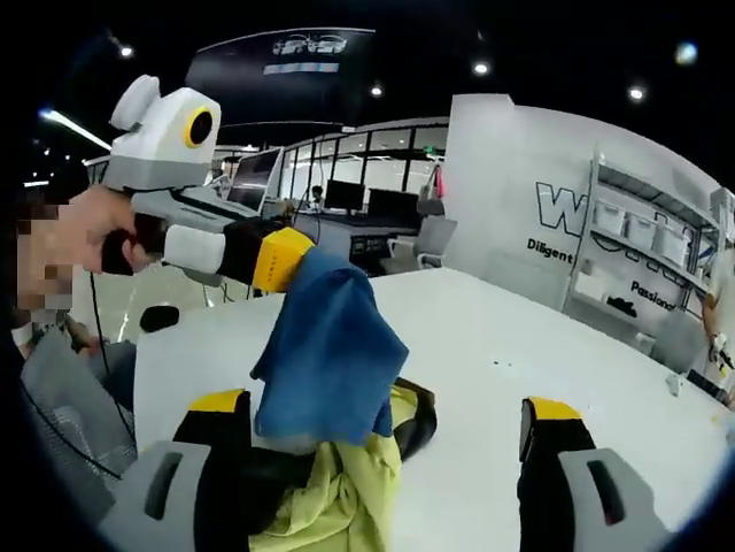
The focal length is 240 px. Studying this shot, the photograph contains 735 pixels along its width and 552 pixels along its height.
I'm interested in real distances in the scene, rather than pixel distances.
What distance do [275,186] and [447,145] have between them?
4770mm

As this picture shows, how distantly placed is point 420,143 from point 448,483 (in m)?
4.029

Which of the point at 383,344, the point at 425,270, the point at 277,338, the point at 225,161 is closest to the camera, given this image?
the point at 277,338

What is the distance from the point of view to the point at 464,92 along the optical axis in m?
2.123

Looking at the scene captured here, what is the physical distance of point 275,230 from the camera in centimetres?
12.2

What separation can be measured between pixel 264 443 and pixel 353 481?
112 millimetres

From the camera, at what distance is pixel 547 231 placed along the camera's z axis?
80.39 inches

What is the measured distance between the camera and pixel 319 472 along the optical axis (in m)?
0.170

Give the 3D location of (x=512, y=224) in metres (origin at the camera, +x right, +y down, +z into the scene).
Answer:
(1.397, -0.672, 2.263)

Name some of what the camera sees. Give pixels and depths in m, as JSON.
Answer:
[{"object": "white table", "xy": [551, 357], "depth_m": 0.472}]

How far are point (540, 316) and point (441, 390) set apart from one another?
0.595 meters

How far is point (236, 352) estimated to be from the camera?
341mm

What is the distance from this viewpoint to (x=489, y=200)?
2345mm

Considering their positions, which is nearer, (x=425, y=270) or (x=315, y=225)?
(x=425, y=270)

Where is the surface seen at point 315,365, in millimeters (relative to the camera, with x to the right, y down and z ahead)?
(-34, 39, 116)

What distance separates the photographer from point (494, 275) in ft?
3.655

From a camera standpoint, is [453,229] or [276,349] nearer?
[276,349]

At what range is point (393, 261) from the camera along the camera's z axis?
234.8 cm
